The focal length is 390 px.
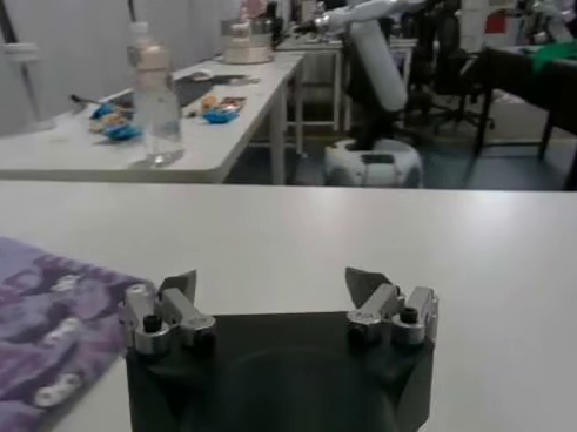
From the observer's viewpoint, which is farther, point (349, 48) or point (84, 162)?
point (349, 48)

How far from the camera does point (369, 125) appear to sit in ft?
7.856

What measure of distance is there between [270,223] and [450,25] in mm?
3719

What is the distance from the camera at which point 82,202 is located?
1.825 ft

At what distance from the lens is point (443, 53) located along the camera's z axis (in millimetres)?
3508

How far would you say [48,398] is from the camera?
26.5cm

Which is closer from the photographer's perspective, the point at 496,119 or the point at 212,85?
the point at 212,85

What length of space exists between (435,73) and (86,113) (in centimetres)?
321.8

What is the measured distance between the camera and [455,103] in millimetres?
3955

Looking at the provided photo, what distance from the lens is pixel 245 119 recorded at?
3.248 ft

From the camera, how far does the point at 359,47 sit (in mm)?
2040

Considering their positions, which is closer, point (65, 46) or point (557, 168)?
point (65, 46)

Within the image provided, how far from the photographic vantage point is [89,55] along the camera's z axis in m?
2.378

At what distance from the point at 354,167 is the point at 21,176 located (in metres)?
1.739

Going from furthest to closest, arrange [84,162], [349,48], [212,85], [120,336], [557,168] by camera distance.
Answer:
[557,168], [349,48], [212,85], [84,162], [120,336]

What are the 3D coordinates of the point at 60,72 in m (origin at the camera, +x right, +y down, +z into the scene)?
(-1.265, -0.797, 2.131)

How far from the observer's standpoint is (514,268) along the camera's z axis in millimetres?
389

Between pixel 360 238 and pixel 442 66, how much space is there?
353.9 cm

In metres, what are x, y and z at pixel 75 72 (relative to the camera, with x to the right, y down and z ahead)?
(-1.251, -0.845, 2.262)

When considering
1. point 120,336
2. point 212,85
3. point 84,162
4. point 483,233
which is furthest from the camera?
point 212,85

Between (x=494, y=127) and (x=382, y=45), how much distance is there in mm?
1959

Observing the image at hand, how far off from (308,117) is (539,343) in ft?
13.009

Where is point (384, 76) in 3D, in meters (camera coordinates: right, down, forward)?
(0.511, -0.738, 2.081)
